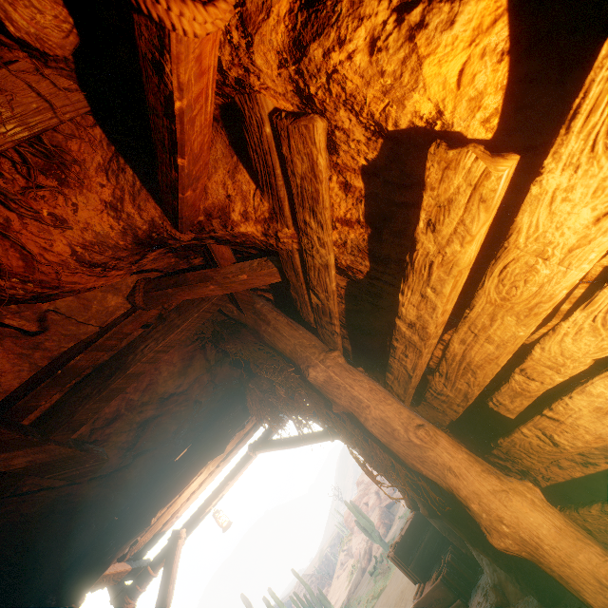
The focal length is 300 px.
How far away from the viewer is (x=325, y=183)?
1.41 meters

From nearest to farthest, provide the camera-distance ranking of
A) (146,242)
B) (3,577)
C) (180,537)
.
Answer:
1. (146,242)
2. (3,577)
3. (180,537)

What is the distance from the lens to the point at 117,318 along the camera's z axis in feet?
8.70

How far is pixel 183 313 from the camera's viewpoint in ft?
9.83

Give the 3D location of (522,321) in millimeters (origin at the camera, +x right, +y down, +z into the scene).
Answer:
(839, 67, 1165)

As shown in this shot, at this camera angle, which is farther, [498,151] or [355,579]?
[355,579]

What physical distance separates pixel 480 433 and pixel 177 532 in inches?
236

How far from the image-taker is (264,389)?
13.2ft

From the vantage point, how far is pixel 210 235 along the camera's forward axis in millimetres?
2186

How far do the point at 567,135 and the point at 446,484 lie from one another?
2.25 m

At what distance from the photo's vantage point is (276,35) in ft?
3.25

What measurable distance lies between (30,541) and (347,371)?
3.80m

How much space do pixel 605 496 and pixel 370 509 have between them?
3337 centimetres

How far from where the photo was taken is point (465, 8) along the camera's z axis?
790mm

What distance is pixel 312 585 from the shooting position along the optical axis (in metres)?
43.4

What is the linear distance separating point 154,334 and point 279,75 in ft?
8.20

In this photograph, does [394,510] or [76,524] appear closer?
[76,524]

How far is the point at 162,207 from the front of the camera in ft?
6.29

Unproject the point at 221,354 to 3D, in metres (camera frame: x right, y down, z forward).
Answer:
(-1.10, 0.68, 4.07)

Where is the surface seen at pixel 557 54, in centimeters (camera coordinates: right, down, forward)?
(63, -62, 76)

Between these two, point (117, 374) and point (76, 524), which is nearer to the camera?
point (117, 374)

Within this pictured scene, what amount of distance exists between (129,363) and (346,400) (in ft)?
6.43

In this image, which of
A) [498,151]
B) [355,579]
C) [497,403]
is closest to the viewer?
[498,151]
